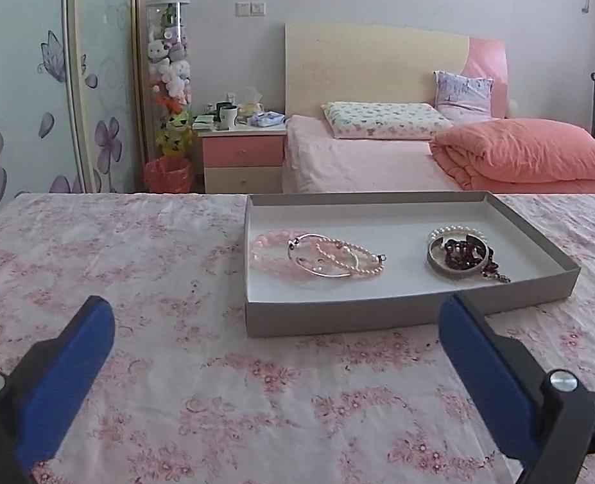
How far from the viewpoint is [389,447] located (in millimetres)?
218

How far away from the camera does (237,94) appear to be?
7.231 ft

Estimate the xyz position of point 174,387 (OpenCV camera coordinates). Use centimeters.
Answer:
(-8.3, 10.4, 25.4)

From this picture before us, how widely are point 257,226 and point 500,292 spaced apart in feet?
0.910

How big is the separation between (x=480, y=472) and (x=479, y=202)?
38.6 cm

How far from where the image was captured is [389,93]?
2.218 meters

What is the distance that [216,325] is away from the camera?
0.314m

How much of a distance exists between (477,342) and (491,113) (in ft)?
8.667

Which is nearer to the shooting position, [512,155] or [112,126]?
[512,155]

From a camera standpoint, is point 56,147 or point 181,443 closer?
point 181,443

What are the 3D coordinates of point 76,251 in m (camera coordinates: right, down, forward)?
(-0.247, 0.017, 0.395)

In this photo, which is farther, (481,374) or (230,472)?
(230,472)

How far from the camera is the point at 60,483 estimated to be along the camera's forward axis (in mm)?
170

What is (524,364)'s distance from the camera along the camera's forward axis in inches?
3.04

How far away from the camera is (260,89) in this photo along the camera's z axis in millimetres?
2218

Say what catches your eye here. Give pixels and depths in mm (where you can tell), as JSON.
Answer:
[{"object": "pink floral tablecloth", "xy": [164, 389], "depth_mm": 251}, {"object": "silver bangle", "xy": [318, 257]}, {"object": "shallow grey tray", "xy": [382, 315], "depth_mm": 304}, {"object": "nightstand", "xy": [241, 151], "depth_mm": 2037}, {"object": "bed", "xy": [375, 166], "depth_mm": 1576}]

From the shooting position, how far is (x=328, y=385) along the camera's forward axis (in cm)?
26.5

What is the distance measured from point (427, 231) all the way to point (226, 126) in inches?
69.14
